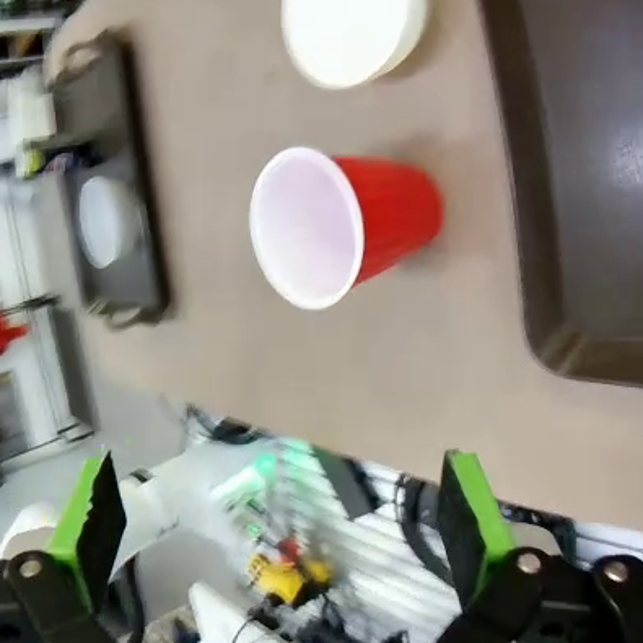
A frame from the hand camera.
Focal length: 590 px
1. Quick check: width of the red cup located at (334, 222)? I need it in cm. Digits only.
11.8
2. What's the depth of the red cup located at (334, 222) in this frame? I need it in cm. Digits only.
40.6
